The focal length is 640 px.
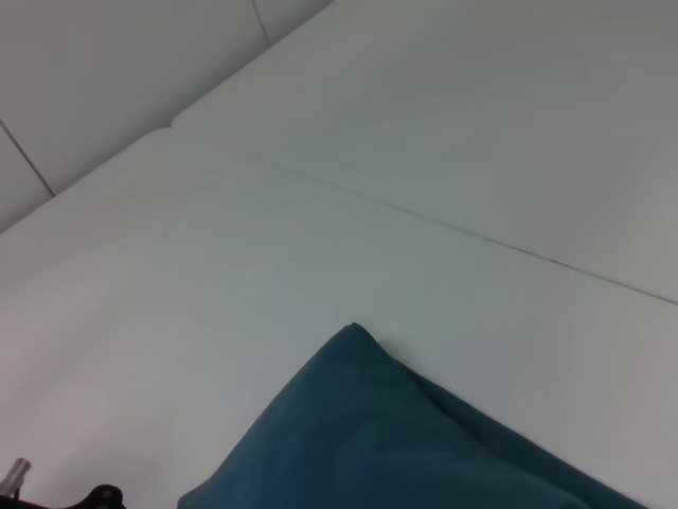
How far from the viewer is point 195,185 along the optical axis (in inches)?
29.11

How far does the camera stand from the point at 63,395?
0.549m

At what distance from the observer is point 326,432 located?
0.435 metres

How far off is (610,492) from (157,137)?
0.700 m

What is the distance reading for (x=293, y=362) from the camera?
19.50 inches

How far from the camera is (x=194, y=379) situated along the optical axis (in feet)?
1.686

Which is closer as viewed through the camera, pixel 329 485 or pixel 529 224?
pixel 329 485

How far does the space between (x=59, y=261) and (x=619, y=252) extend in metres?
0.558

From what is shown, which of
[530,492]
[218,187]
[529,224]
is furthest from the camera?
[218,187]

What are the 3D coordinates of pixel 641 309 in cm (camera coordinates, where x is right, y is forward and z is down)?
(19.9, 43.5, 3.5)

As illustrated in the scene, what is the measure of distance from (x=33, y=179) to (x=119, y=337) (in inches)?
13.09

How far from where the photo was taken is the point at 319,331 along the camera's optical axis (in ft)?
1.673

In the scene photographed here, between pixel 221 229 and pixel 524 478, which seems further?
pixel 221 229

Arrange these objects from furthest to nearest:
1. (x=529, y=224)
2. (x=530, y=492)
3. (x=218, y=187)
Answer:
(x=218, y=187) → (x=529, y=224) → (x=530, y=492)

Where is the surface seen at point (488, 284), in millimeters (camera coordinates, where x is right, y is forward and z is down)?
(110, 491, 22)

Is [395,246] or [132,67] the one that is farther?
[132,67]

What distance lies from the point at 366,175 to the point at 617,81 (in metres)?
0.263

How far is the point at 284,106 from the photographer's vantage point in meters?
0.818

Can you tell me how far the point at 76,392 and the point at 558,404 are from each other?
0.388m

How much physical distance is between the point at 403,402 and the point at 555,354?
10.6 cm

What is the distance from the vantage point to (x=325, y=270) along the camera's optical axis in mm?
560

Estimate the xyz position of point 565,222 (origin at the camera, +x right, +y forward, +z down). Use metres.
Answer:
(0.176, 0.516, -0.027)

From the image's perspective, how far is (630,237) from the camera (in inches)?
19.07
